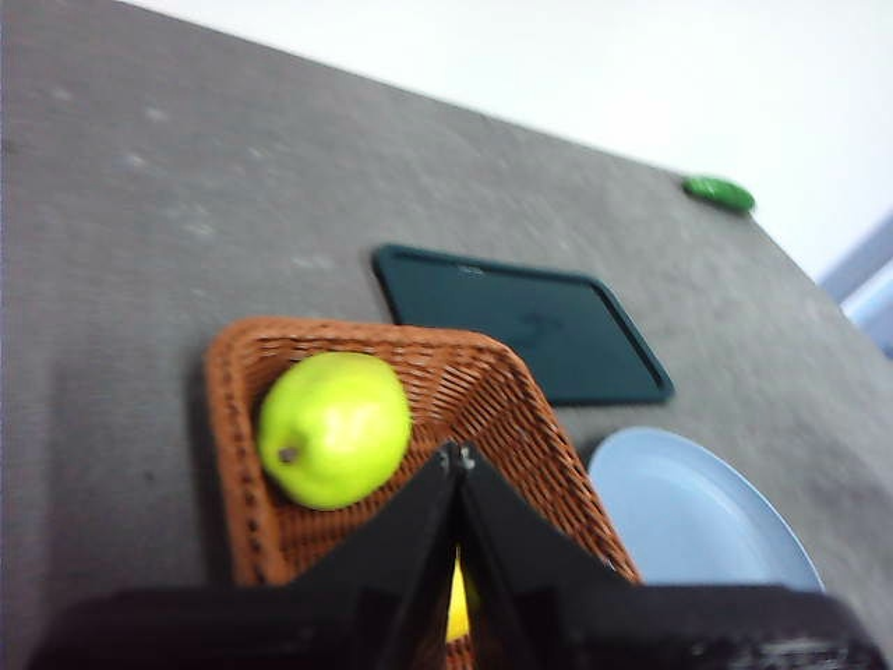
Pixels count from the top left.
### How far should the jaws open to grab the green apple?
Probably around 2.8 in.

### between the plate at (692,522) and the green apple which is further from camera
the plate

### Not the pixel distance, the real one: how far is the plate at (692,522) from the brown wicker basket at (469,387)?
That's roughly 8.2 in.

